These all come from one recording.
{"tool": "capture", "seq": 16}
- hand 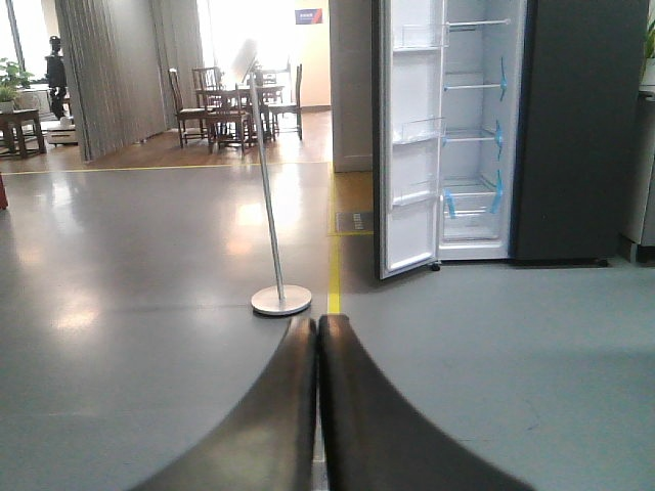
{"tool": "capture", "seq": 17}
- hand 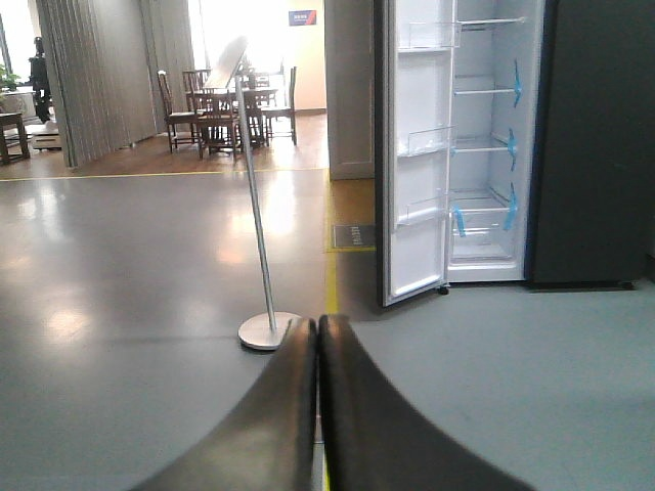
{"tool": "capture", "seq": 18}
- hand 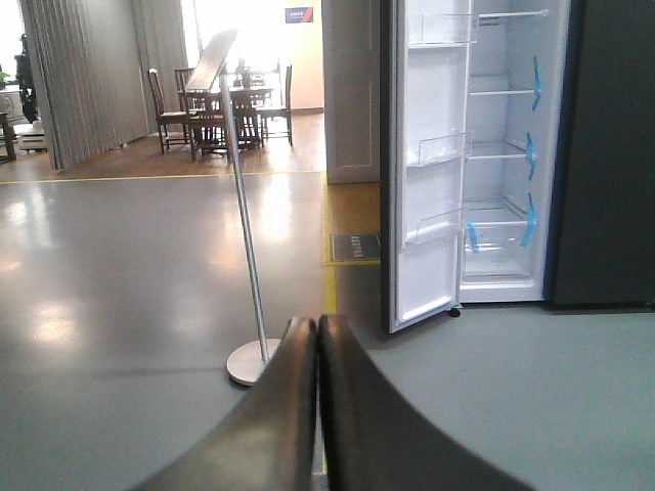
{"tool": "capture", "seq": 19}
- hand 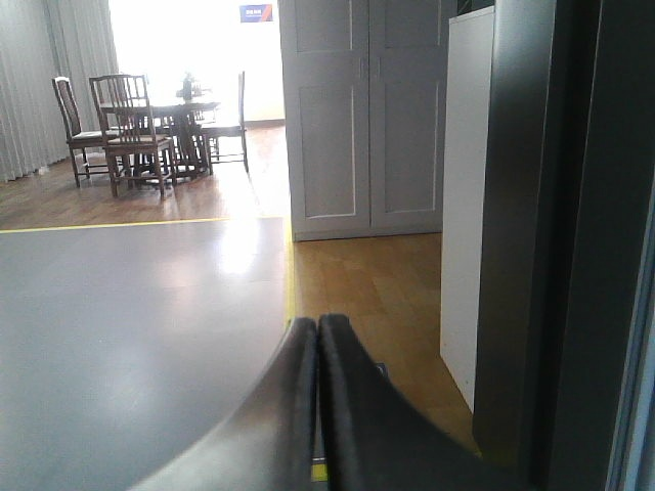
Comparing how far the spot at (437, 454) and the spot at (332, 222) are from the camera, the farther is the spot at (332, 222).
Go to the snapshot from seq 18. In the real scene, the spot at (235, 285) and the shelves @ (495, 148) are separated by 1.40 metres, point to point.
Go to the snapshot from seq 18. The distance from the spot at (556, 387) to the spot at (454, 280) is 0.54 metres.
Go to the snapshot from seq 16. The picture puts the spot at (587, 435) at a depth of 1.38 metres.
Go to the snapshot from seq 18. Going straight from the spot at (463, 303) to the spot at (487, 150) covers 0.75 metres.
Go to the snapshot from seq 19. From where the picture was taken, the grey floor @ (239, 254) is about 3.00 metres away.
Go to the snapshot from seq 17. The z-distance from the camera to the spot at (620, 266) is 2.21 metres.
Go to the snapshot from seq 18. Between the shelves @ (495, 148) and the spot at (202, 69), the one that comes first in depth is the spot at (202, 69).
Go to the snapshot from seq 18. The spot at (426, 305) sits 1.94 metres from the camera.
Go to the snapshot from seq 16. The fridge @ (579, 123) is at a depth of 2.27 metres.
